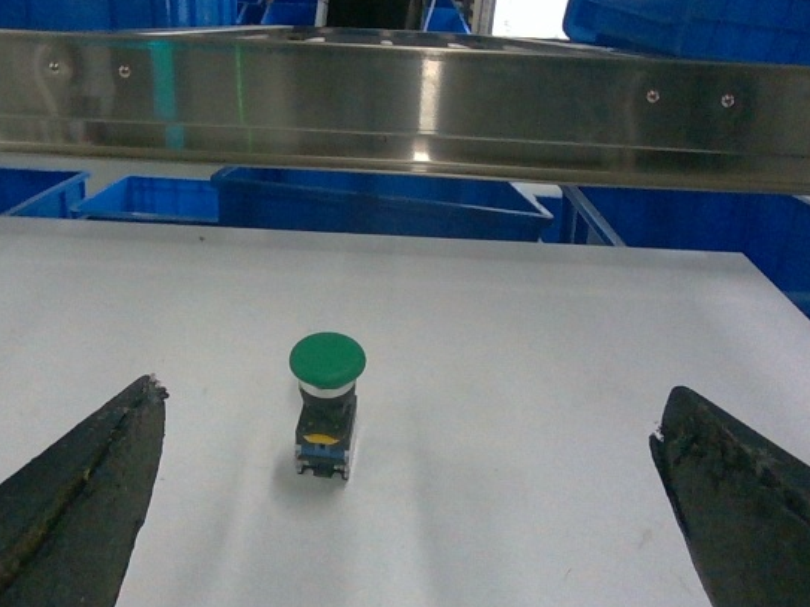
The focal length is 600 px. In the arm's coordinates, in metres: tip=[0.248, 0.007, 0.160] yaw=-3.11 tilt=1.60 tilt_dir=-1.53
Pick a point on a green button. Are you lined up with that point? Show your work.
Green button: pixel (327, 400)
Going straight down, the gripper lands: below the picture
Offset right in the picture ≈ -0.022 m
Offset up in the picture ≈ 0.152 m
Picture right, in the arm's axes = (cos(yaw), sin(yaw)) = (cos(-3.11), sin(-3.11)) = (-1.000, -0.032)
Picture up, in the arm's axes = (-sin(yaw), cos(yaw)) = (0.032, -1.000)
Move = offset right * picture right + offset up * picture up = -0.022 * (-1.000, -0.032) + 0.152 * (0.032, -1.000) = (0.027, -0.151) m
Goal = tip + move = (0.248, 0.007) + (0.027, -0.151) = (0.275, -0.144) m
Distance to move = sqrt(0.027^2 + (-0.151)^2) = 0.153 m
Lined up (within 0.02 m)? 0.153 >= 0.02, so no
